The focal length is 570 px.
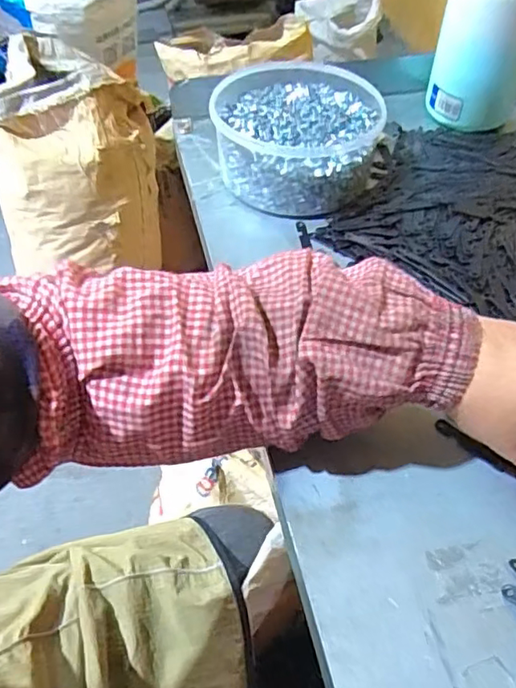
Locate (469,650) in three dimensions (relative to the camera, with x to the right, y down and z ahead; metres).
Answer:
(0.112, 0.161, 0.281)

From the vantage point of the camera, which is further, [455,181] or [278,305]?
[455,181]

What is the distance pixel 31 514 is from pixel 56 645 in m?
0.817

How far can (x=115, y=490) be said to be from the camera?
123.2cm

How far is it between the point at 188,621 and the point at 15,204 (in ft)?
3.020

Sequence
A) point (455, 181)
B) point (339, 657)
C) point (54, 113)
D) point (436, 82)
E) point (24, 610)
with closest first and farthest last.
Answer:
point (339, 657) < point (24, 610) < point (455, 181) < point (436, 82) < point (54, 113)

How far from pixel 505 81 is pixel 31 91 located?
86.9 centimetres

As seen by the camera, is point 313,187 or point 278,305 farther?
point 313,187

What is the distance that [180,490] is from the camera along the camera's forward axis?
3.929 feet

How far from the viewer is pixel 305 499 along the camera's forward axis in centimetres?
33.9

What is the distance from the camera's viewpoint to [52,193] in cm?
114.4

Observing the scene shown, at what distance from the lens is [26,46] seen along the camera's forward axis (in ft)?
3.934

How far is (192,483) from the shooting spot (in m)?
1.194

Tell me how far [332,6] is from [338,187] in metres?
1.958

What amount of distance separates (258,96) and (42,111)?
72.7 centimetres

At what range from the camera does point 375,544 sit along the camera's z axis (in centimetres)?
31.7

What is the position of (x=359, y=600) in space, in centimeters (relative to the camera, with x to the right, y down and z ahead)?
(5.5, 14.0, 29.6)

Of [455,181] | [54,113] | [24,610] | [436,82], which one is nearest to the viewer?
[24,610]

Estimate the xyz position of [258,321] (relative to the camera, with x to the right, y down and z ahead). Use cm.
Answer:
(0.1, -1.0, 29.7)

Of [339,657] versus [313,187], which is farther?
[313,187]

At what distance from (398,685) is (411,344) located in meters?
0.174

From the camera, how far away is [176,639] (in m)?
0.524

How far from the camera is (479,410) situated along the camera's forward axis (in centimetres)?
29.8
